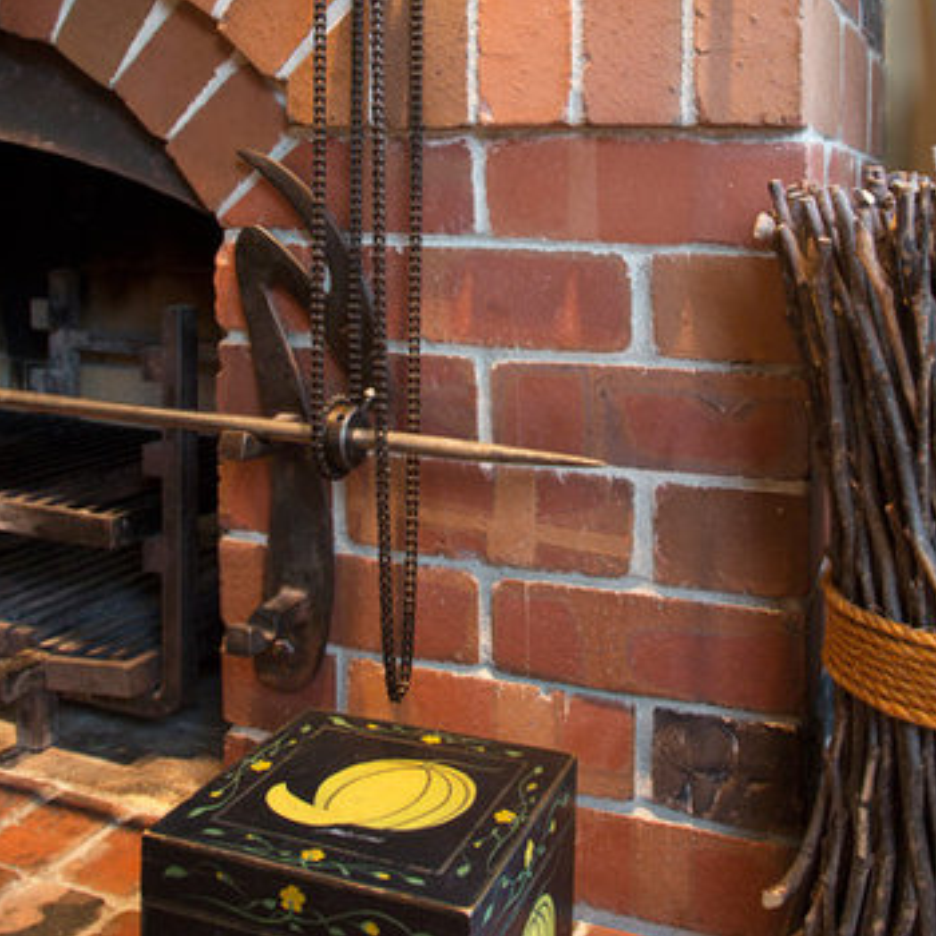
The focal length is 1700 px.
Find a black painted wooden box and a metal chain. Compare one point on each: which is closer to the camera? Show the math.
Black painted wooden box: pixel (362, 891), depth: about 81.0 cm
Metal chain: pixel (378, 290), depth: about 103.5 cm
Depths: 81.0 < 103.5
Closer to the camera: black painted wooden box
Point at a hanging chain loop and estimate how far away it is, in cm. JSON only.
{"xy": [375, 151], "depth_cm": 103.2}
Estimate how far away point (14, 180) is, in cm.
159.8
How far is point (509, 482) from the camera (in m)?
1.047
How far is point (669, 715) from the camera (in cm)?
101.5
